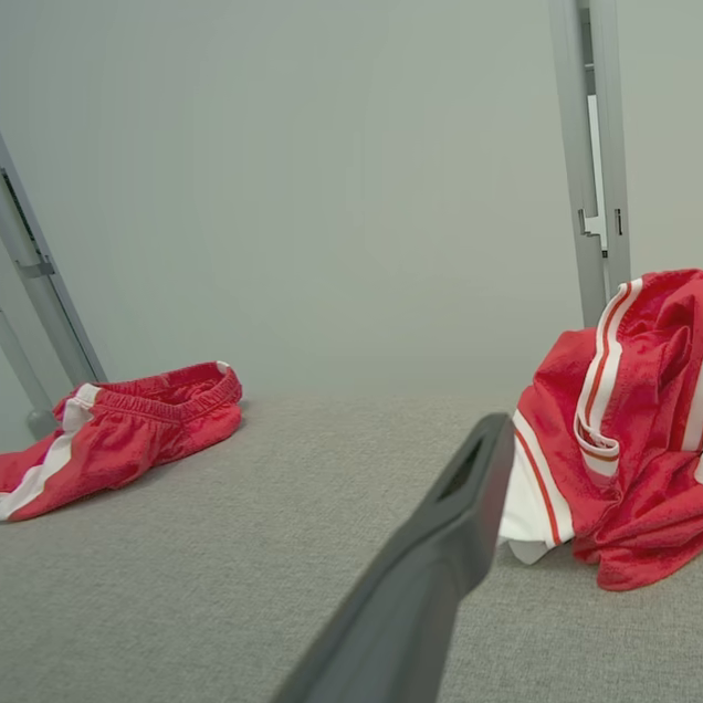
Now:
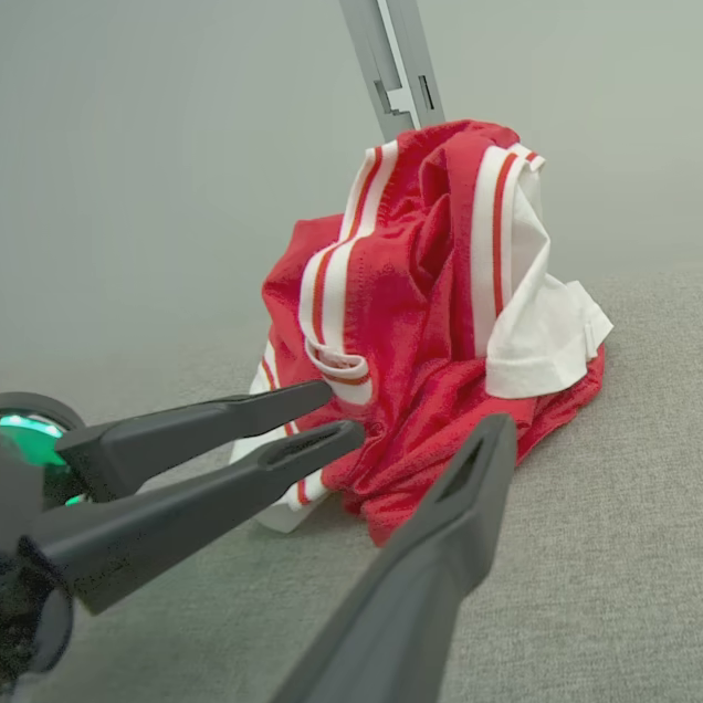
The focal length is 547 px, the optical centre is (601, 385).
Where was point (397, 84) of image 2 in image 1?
[594, 213]
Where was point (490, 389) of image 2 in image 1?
[700, 478]
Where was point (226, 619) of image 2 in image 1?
[487, 622]
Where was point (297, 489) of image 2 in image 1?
[553, 530]
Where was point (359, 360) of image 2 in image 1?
[614, 443]
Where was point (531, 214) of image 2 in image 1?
out of view
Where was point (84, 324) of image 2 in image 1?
[300, 368]
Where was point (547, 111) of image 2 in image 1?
out of view
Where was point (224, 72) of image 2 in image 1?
[461, 191]
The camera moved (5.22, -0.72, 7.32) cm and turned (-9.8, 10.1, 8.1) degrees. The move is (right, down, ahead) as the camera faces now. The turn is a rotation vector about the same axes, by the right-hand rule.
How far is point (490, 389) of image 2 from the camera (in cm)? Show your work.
In image 1: (700, 478)
Lens distortion: small
Without the rotation = (700, 478) rotated by (9.8, -10.1, -8.1) degrees = (607, 375)
Disparity in x = 607 − 490 = 117 px
Pixels from centre = 607 − 601 = 6 px
Depth = (focal length × move right − pixels from centre × move ahead) / disparity = (547 × 5.22 − 6 × 7.32) / 117 = (2855.34 − 43.92) / 117 = 2811.42 / 117 = 24.0 cm
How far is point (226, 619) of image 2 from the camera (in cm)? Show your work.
In image 1: (487, 622)
Lens distortion: too large to triangulate
Depth by eye ≈ 20.6 cm
